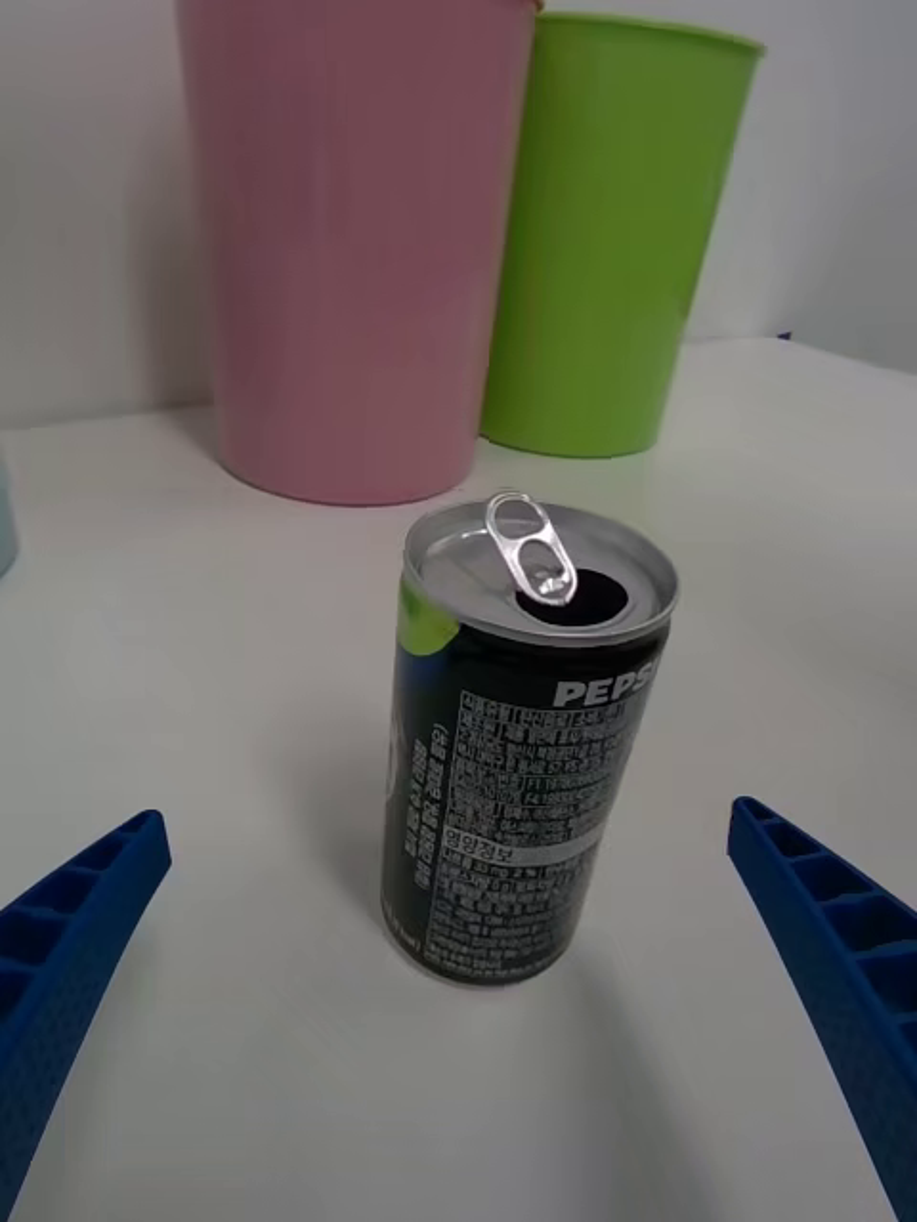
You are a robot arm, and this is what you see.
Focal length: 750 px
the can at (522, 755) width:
1.9 in.
